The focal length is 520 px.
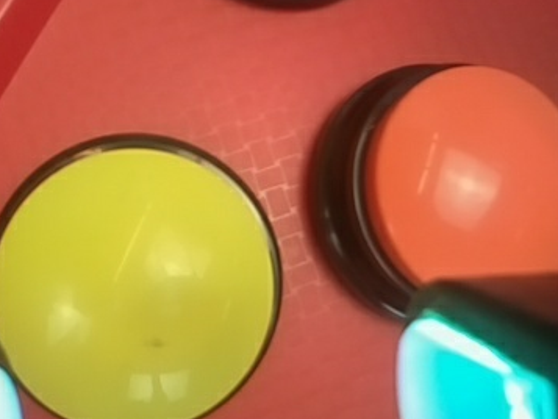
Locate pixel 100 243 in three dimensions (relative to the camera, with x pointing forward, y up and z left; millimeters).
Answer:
(118, -8, 41)

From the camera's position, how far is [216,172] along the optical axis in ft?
0.428

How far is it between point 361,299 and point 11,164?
11.7 cm

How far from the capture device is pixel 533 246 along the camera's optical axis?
0.150 m

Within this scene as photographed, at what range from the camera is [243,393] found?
160 millimetres

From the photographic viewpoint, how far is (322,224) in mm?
160

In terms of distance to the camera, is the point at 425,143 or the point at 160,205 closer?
the point at 160,205

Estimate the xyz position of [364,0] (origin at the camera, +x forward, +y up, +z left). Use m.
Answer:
(0.182, 0.074, -0.031)

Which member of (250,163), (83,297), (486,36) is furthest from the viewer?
(486,36)

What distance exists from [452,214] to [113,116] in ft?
0.337

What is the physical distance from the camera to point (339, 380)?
0.169 m

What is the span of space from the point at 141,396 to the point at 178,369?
11 mm

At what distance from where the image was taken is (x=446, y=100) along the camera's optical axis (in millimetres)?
147

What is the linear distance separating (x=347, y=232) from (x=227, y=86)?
0.060 m

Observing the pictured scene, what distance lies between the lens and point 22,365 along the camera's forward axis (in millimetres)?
115

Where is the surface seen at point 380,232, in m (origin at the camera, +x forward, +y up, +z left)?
(0.143, -0.006, -0.027)

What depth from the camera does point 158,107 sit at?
15.9cm

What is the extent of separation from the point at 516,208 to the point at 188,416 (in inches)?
4.07

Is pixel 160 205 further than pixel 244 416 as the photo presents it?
No

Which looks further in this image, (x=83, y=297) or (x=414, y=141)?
(x=414, y=141)

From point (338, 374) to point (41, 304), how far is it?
9.6cm

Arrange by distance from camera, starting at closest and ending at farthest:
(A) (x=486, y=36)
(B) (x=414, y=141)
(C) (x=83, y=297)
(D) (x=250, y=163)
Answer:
(C) (x=83, y=297), (B) (x=414, y=141), (D) (x=250, y=163), (A) (x=486, y=36)

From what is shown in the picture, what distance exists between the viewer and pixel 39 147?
14.8cm
